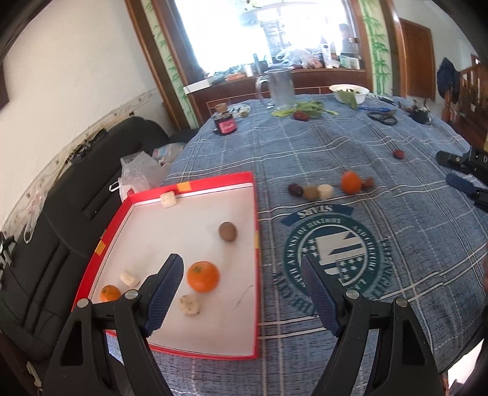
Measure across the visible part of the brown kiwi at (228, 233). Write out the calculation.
Actual span ≈ 2.6 cm
Opposite edges: (223, 222), (232, 241)
Span in pixels = √((232 - 223)² + (241 - 222)²) = 21 px
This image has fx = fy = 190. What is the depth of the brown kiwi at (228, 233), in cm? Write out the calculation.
Distance from the camera = focal length · actual span / span in pixels = 190 · 2.6 / 21 = 23.5 cm
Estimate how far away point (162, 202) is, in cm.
30.8
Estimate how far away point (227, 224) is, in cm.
23.1
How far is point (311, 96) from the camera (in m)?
0.600
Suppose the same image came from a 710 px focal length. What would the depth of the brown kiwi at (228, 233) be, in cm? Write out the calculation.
Distance from the camera = focal length · actual span / span in pixels = 710 · 2.6 / 21 = 87.9 cm
